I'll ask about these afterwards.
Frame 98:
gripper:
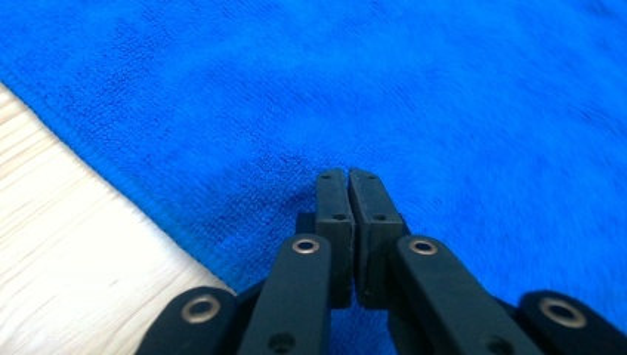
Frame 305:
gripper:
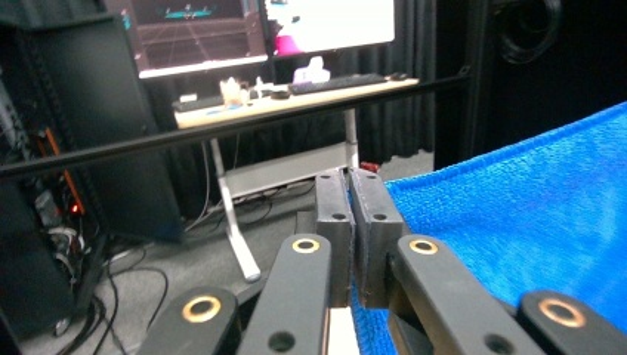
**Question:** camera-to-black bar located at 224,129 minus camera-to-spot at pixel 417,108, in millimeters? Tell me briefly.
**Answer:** Around -1585 mm, I think.

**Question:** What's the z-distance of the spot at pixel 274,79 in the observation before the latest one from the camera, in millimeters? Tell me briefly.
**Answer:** Depth: 155 mm.

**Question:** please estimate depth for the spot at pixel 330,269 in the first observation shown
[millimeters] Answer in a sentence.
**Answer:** Its depth is about 65 mm.

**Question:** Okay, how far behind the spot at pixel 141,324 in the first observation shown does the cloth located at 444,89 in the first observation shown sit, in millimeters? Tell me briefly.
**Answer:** 63 mm behind.

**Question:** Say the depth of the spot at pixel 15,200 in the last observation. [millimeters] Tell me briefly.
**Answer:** Roughly 1034 mm from the viewpoint.

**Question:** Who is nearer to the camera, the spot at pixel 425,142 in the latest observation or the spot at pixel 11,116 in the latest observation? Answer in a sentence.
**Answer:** The nearer one is the spot at pixel 11,116 in the latest observation.

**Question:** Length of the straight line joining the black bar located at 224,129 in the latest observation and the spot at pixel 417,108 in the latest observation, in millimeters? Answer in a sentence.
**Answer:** I get 1968 mm.

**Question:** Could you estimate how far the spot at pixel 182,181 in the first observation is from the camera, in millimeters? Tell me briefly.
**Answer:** About 118 mm from the camera.

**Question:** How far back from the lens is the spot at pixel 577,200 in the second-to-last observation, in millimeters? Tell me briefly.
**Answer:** 165 mm.

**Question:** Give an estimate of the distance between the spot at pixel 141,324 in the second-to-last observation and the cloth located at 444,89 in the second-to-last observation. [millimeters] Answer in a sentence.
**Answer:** It comes to 179 mm.

